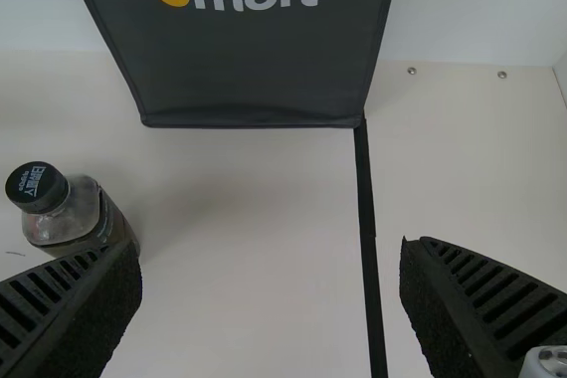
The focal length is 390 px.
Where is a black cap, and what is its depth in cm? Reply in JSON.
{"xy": [37, 187], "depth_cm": 29.9}
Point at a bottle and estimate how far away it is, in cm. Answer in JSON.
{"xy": [71, 215], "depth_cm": 32.7}
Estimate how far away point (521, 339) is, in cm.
7.3
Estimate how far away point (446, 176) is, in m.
0.509
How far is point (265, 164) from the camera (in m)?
0.506
